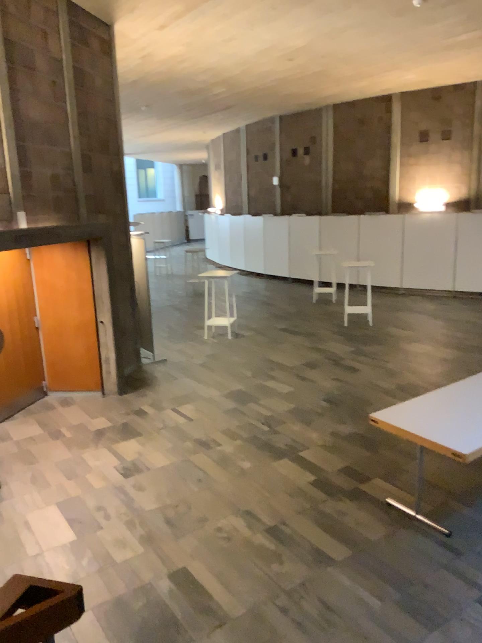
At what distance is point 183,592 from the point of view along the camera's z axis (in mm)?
3393

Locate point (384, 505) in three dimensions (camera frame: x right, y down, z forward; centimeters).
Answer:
(115, 152, 425)

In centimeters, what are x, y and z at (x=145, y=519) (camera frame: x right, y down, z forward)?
(-74, 162, 418)

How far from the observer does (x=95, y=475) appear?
16.0ft

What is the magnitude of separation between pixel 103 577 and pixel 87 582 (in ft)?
0.33

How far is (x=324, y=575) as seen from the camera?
351cm

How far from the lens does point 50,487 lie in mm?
4695

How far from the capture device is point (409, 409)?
4320 millimetres

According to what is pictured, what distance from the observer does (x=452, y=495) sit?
14.3 feet

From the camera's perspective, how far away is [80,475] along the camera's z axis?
488cm

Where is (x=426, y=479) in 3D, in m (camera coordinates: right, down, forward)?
(1.61, 1.43, 4.58)

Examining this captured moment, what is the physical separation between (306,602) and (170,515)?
137 cm

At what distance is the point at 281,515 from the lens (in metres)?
4.18

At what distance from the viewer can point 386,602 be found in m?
3.25
